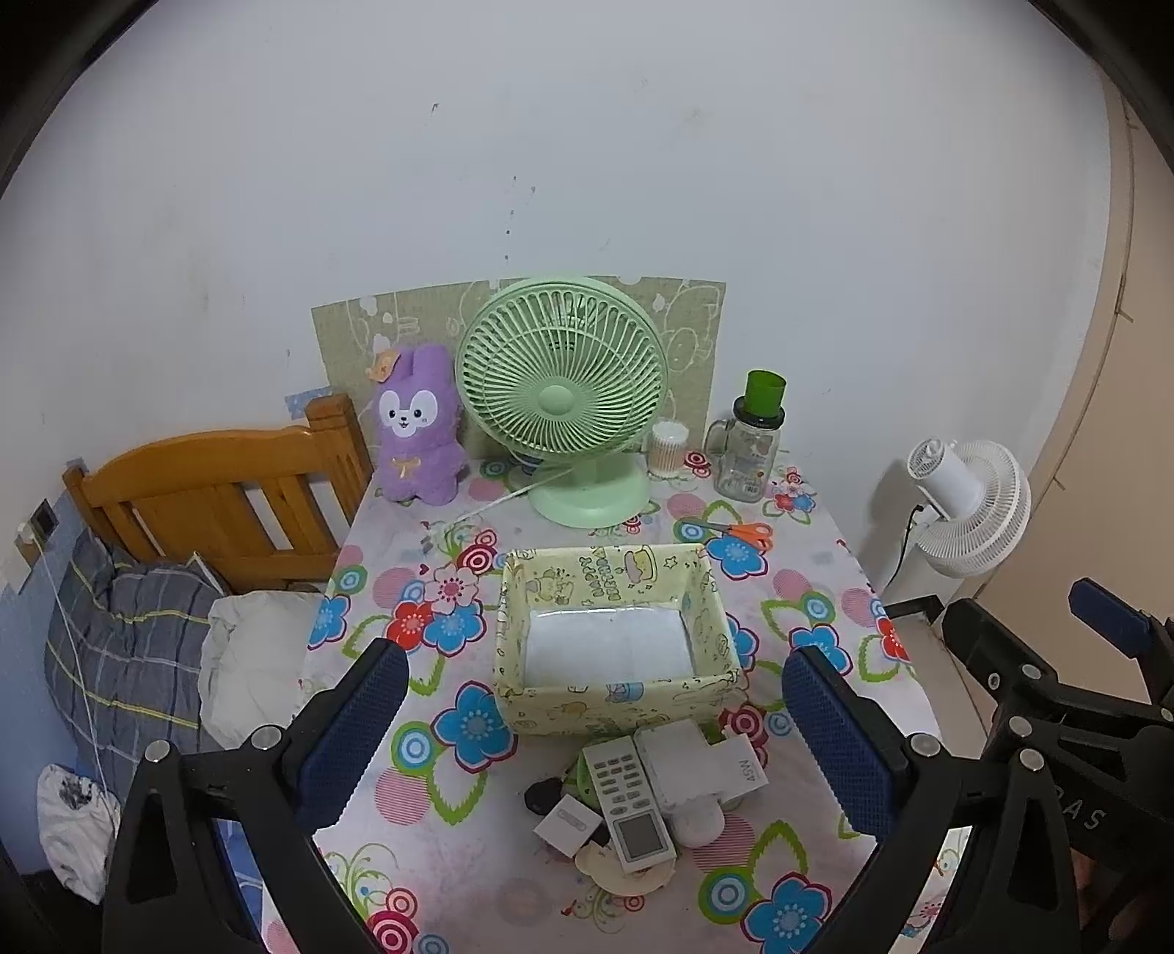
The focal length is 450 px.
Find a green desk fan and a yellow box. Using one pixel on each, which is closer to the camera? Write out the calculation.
Green desk fan: at (560, 362), depth ≈ 39.5 cm
Yellow box: at (593, 577), depth ≈ 45.1 cm
Depths: 39.5 < 45.1
Closer: green desk fan
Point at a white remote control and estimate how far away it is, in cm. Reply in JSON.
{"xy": [625, 796], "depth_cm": 31.7}
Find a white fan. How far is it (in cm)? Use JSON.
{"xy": [980, 492], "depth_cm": 61.6}
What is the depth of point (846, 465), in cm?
80.3
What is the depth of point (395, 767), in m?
0.348
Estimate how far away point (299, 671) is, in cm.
46.8
